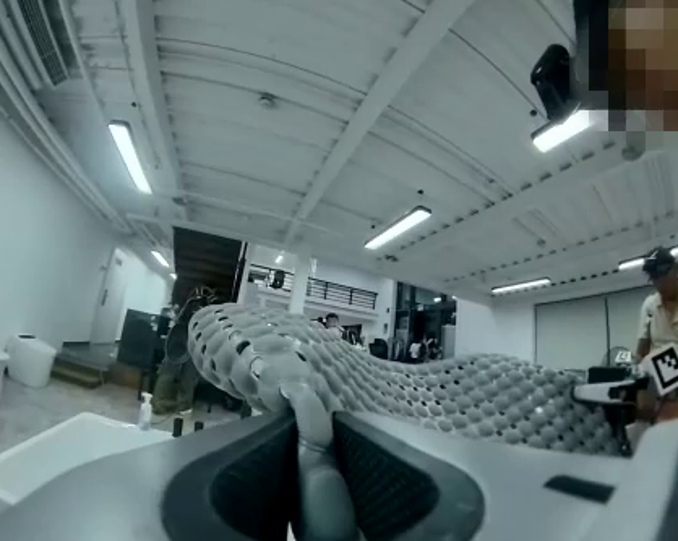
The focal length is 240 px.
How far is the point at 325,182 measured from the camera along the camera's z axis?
2.444 metres

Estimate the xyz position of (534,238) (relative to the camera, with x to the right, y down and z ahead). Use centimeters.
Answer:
(286.4, -49.2, 312.9)

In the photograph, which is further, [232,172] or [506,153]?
[232,172]

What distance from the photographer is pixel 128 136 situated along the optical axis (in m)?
1.527

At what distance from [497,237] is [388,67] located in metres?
2.874

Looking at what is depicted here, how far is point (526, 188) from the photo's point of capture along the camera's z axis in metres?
2.259

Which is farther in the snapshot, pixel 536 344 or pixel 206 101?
pixel 536 344

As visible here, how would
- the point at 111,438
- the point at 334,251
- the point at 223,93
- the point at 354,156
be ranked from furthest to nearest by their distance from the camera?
the point at 334,251 > the point at 354,156 > the point at 223,93 > the point at 111,438

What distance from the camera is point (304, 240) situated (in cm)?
413.9

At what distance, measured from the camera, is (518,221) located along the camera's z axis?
9.273ft

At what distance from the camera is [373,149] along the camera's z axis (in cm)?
218.5

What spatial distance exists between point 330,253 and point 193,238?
8.038 feet

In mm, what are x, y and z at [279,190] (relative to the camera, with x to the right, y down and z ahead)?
(-721, -1010, 2915)

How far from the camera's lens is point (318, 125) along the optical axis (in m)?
1.969

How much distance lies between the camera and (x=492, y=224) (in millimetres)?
2692

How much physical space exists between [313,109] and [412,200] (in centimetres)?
157.2

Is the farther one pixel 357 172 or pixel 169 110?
pixel 357 172

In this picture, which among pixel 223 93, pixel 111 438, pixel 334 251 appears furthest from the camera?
pixel 334 251

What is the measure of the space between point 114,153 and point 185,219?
148.1 cm

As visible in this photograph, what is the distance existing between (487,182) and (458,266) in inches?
94.27

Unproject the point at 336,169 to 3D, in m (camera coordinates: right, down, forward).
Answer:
(-0.012, -0.963, 2.242)

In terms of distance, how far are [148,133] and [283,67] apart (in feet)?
5.297

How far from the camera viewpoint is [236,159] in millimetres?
2406
